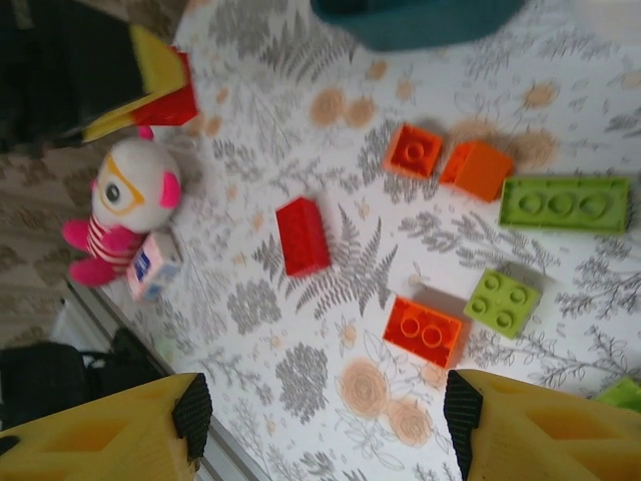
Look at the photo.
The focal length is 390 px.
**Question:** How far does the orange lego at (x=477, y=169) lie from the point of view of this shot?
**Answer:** ~24.7 centimeters

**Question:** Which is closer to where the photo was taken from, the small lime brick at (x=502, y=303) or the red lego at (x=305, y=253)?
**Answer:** the small lime brick

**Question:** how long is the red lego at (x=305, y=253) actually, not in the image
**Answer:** ~6.6 centimeters

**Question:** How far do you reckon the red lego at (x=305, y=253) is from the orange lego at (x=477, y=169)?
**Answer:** ~14.5 centimeters

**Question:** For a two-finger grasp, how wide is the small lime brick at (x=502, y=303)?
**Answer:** ~3.3 centimeters

